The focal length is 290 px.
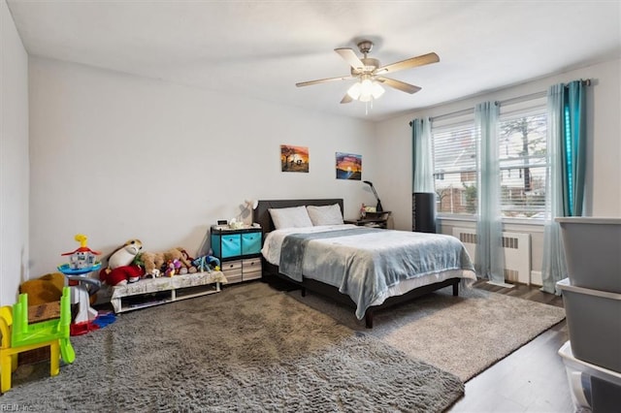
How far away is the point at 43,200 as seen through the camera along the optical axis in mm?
2885

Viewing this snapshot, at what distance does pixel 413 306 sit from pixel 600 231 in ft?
7.79

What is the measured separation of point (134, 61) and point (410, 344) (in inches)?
147

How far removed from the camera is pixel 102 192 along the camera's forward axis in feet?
10.5

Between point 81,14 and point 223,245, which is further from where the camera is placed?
point 223,245

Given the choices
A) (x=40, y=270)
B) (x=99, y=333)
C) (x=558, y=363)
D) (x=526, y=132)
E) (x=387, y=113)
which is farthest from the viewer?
(x=387, y=113)

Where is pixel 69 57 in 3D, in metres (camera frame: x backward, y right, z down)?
(-2.93, -2.41, -1.49)

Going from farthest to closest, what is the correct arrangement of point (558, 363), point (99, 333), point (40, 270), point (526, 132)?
point (526, 132)
point (40, 270)
point (99, 333)
point (558, 363)

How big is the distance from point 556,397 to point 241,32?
334cm

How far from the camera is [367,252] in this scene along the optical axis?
2.53m

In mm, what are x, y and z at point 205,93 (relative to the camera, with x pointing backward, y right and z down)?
(-3854, -1385, -1487)

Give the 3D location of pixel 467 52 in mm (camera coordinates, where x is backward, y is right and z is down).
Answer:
(-2928, 1566, -1537)

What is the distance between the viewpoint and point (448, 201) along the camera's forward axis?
4.65 metres

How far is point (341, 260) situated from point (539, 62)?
9.91 ft

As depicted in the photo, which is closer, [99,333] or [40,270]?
[99,333]

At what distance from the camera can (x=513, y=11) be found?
88.7 inches

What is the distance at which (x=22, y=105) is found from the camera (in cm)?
260

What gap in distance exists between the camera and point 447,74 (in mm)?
3428

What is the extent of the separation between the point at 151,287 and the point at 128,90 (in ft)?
7.27

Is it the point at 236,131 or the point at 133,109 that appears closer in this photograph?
the point at 133,109

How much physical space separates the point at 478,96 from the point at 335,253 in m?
3.28

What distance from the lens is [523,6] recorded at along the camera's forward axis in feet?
7.21

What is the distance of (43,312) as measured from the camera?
213cm
